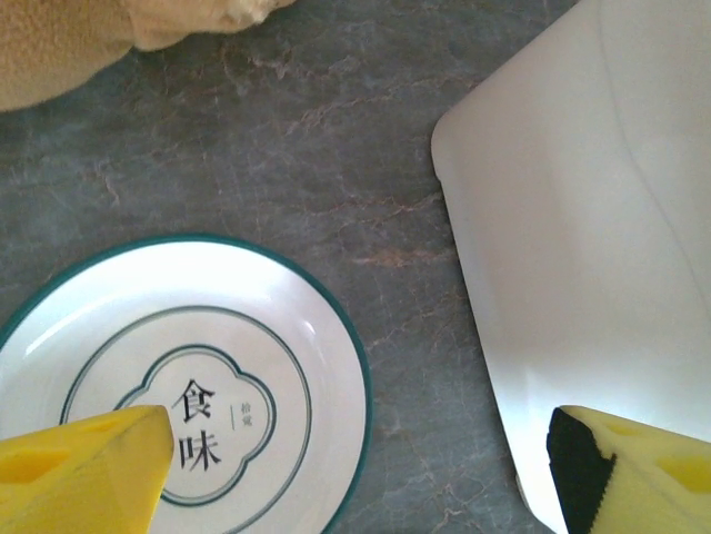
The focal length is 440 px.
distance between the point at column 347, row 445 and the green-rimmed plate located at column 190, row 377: 0.089 meters
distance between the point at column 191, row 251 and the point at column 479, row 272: 0.162 meters
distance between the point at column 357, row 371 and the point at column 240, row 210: 0.106 meters
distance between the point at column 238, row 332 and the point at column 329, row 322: 0.047 meters
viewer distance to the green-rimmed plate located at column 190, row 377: 0.215 meters
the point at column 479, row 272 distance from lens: 0.261 meters
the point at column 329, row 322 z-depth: 0.230 meters
